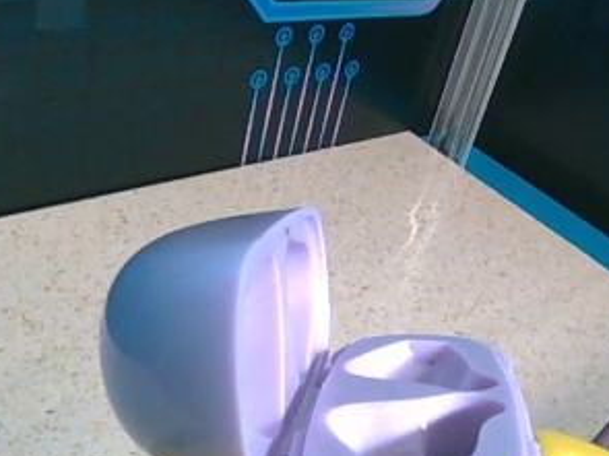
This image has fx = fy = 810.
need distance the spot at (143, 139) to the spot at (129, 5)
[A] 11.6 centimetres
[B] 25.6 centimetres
[A]
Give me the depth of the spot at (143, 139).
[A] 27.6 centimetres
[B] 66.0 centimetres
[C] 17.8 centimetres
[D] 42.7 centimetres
[B]
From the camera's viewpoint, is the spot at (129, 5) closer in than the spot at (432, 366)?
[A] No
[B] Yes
[A]
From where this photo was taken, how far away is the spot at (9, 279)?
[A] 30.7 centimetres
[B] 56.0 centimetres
[B]
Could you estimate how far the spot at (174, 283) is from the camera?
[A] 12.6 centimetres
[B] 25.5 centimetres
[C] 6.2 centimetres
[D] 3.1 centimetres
[C]
